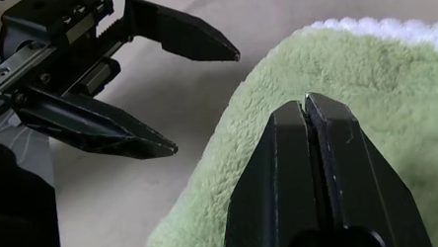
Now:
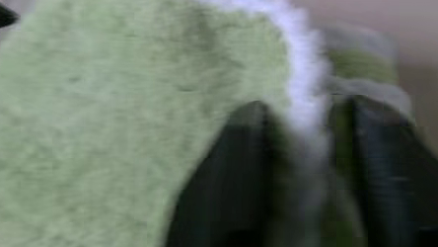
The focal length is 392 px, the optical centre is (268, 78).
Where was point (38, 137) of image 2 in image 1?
hidden
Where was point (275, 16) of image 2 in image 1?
moved
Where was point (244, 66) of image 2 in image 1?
moved
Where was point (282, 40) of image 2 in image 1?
moved
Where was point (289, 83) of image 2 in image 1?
moved
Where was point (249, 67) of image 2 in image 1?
moved
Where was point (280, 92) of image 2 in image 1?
moved
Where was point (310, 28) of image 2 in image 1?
moved
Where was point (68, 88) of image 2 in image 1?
hidden
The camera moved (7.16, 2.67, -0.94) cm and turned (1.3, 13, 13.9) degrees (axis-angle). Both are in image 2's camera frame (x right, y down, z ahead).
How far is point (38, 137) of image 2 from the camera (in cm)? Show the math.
Same point in image 1: hidden, so can't triangulate
Depth by eye ≈ 12.2 cm
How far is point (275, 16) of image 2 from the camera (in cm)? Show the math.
Same point in image 1: it moved, so can't triangulate
Depth by eye ≈ 10.6 cm
